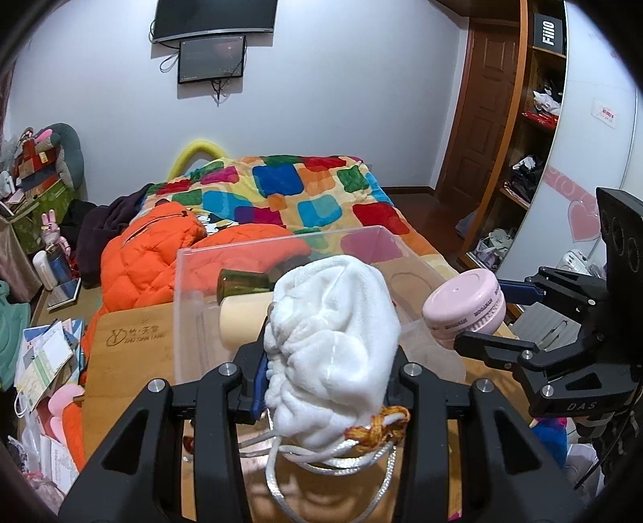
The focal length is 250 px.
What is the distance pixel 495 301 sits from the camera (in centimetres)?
12.7

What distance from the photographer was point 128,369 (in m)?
0.179

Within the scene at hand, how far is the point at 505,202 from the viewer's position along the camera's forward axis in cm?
125.8

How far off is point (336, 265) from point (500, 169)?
1.462 metres

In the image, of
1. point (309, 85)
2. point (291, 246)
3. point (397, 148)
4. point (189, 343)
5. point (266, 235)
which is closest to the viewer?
point (189, 343)

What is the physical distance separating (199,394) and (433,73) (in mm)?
2448

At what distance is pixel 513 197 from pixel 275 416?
1579 millimetres

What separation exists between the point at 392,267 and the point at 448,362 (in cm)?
14.6

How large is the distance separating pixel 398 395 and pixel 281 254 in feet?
0.751

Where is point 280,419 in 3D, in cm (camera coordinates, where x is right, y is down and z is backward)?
(-1.4, 5.5, -7.2)

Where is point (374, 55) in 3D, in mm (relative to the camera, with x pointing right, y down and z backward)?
(383, -1495, -1323)

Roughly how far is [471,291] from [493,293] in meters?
0.015

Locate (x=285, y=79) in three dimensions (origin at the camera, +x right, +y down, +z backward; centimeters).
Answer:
(-23.3, -116.3, -127.1)

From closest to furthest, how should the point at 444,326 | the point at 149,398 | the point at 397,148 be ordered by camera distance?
the point at 149,398, the point at 444,326, the point at 397,148

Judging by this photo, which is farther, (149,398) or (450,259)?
(450,259)

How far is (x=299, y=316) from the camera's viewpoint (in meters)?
0.082

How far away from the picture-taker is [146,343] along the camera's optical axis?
0.690 ft

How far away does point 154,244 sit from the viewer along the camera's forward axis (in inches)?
12.96

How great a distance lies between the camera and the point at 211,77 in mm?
1028

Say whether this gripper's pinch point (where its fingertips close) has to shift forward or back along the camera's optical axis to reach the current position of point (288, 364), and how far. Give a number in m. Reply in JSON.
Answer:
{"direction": "back", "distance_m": 0.054}

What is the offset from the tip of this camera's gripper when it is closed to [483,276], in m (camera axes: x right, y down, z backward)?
(0.108, -0.024, -0.008)

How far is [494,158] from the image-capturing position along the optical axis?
156.2 cm

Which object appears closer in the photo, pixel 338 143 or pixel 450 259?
pixel 450 259

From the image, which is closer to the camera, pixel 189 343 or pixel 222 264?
pixel 189 343

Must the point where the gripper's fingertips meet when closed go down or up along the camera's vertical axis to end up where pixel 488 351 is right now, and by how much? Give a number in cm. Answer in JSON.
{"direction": "down", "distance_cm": 1.8}

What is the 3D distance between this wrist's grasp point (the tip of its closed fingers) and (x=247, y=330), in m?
0.089

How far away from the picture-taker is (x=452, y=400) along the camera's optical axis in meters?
0.065
